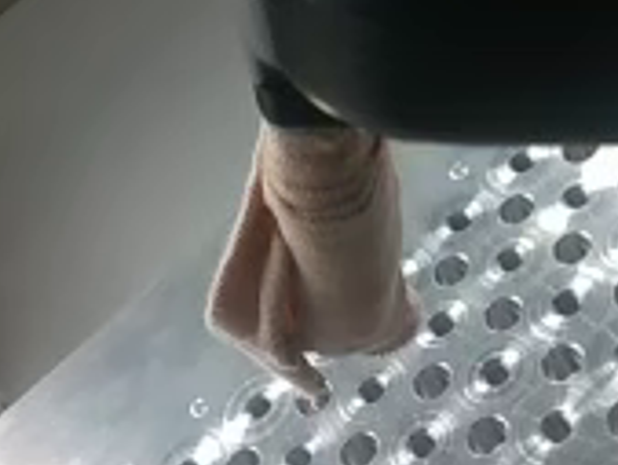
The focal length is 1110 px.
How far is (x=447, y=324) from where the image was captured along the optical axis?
0.757ft

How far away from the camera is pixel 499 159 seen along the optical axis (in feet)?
0.830

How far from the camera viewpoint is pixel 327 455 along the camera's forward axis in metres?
0.224

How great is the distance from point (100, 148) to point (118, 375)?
59.53 inches

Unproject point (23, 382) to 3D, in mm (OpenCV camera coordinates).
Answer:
(-353, 189, 1476)

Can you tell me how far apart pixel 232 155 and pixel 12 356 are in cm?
38.5

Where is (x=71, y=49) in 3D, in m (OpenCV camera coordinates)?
(-0.405, -0.317, 2.029)

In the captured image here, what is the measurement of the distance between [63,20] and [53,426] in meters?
1.927

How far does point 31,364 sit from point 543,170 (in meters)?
1.324

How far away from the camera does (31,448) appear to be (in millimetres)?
275

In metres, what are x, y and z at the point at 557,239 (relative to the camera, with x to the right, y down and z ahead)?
(0.052, 0.001, 0.227)

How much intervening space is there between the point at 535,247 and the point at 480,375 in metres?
0.032

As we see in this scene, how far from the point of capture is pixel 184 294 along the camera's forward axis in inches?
11.12

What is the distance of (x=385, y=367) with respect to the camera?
231 millimetres

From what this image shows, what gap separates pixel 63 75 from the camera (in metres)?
1.976

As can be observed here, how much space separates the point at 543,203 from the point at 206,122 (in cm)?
143.5

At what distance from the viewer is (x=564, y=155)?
0.242 m

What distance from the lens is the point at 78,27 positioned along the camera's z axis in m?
2.072
